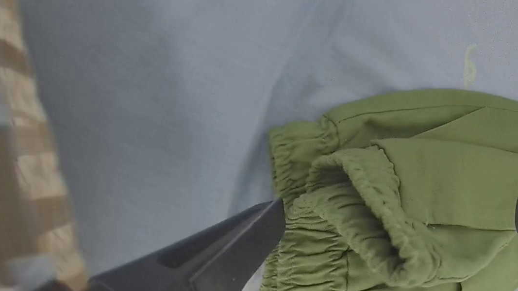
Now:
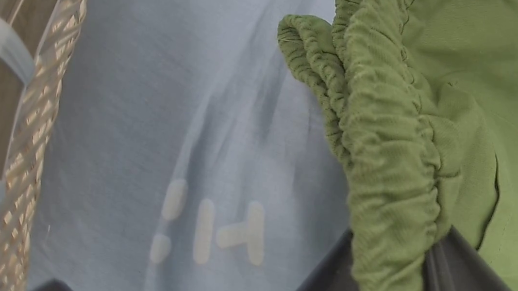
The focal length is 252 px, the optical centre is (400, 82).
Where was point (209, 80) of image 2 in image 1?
[220, 173]
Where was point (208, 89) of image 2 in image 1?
[221, 183]
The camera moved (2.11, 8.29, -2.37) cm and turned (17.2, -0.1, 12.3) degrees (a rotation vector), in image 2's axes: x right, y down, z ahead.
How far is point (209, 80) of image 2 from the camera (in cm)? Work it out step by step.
Match in image 1: (220, 173)
Lens distortion: too large to triangulate
Depth ≈ 9.9 cm
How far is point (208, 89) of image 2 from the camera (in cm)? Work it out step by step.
Match in image 1: (221, 183)
Lens distortion: too large to triangulate
Depth ≈ 9.7 cm
